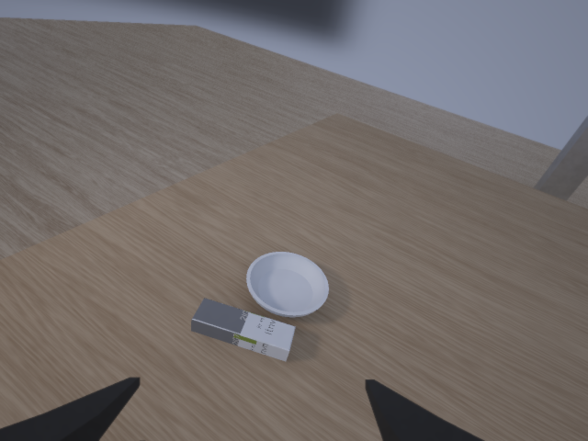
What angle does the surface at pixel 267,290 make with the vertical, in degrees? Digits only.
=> 90
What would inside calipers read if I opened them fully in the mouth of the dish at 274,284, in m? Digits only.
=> 0.07
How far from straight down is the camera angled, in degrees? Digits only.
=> 54
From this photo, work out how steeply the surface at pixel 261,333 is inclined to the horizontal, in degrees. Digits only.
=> 0
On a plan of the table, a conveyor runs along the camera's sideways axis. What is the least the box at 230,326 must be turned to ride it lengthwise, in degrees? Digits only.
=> 12
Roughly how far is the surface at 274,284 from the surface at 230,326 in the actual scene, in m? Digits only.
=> 0.07
